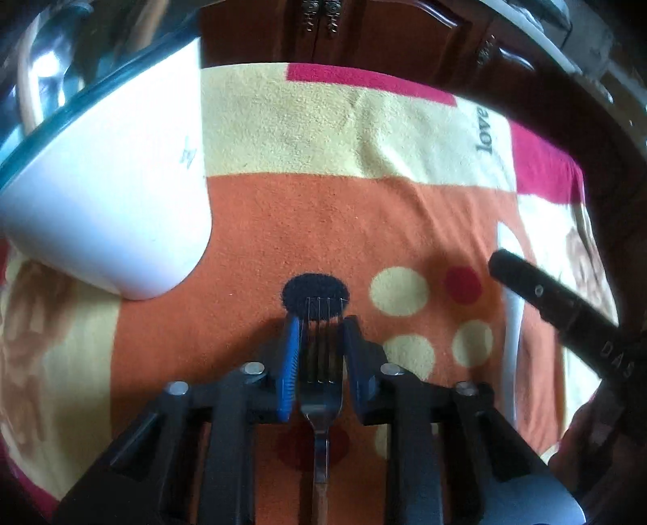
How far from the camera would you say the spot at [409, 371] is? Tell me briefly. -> 3.0 inches from the camera.
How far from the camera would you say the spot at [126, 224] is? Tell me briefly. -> 2.6 inches from the camera.
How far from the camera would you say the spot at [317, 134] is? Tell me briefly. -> 6.7 inches from the camera.
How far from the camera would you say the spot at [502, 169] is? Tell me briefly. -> 7.7 inches from the camera.
